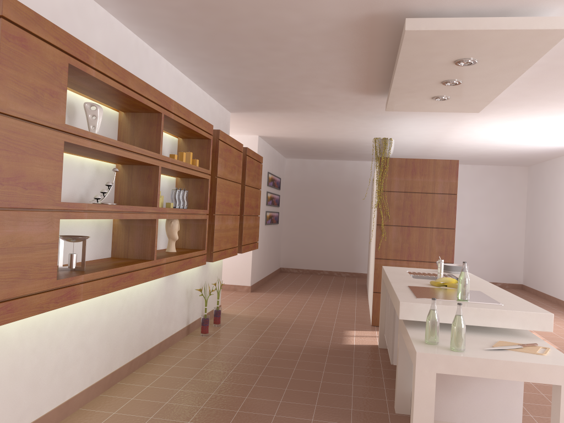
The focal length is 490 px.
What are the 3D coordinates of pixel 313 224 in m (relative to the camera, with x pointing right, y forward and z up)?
(0.69, 10.63, -0.29)

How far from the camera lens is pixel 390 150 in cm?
575

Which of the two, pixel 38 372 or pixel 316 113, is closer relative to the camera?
pixel 38 372

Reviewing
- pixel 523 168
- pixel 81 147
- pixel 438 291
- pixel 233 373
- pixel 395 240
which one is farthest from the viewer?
pixel 523 168

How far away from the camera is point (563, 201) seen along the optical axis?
8146mm

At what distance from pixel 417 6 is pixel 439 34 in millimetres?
205

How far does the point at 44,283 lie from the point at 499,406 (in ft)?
7.93

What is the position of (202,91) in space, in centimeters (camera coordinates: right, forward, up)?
(-81, 502, 123)

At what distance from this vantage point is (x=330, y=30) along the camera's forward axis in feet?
10.6

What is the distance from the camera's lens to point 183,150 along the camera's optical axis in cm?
421

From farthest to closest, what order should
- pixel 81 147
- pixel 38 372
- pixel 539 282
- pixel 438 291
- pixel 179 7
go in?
pixel 539 282 > pixel 438 291 > pixel 179 7 > pixel 38 372 > pixel 81 147

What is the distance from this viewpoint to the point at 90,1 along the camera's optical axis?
292 cm

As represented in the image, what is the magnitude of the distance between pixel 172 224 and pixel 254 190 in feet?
7.51

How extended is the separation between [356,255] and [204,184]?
679 cm

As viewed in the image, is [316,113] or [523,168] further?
[523,168]

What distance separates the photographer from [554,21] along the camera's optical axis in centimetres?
269

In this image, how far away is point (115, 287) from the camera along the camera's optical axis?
8.66 feet

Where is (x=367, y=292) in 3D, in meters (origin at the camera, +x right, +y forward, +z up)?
(1.47, 8.43, -1.39)

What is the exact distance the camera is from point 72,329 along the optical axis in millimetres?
2907

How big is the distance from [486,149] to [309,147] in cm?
296

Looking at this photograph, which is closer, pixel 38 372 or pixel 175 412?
pixel 38 372

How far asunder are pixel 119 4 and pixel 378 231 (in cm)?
382

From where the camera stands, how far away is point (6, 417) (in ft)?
7.84
